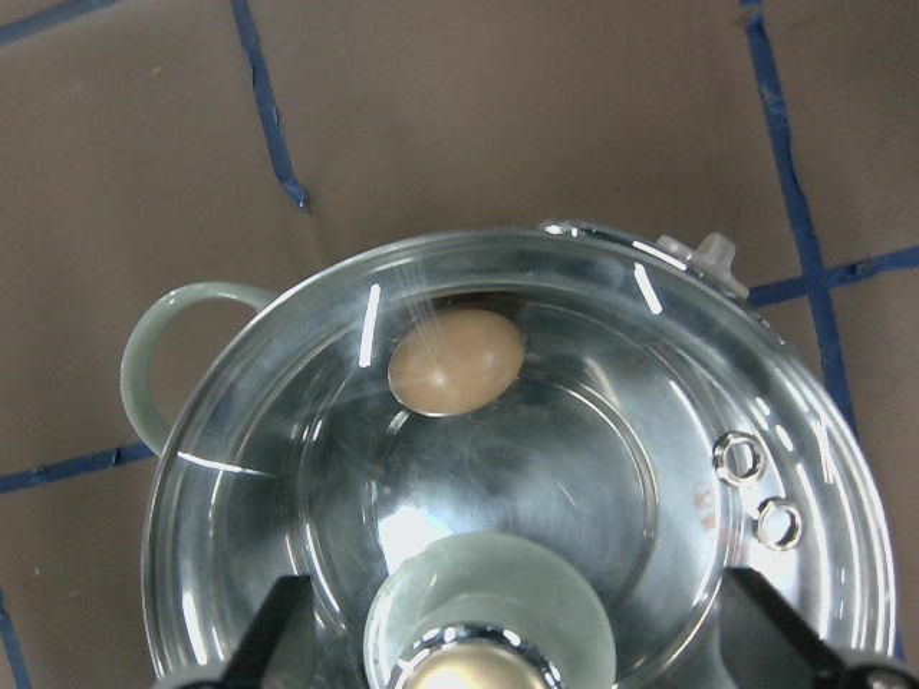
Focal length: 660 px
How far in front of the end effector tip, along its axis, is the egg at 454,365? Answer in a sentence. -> Depth-wise, along the approach, the egg at 454,365 lies in front of the fingers by 11.4 cm.
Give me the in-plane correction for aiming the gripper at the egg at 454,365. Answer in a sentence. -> For a straight-on approach to the egg at 454,365, shift the end effector 1.6 cm to the left and 4.0 cm up.
